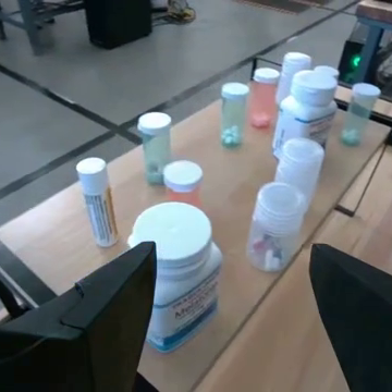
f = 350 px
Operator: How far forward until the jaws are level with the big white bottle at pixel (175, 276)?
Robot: around 50 millimetres
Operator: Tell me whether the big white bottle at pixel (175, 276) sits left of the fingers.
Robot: yes
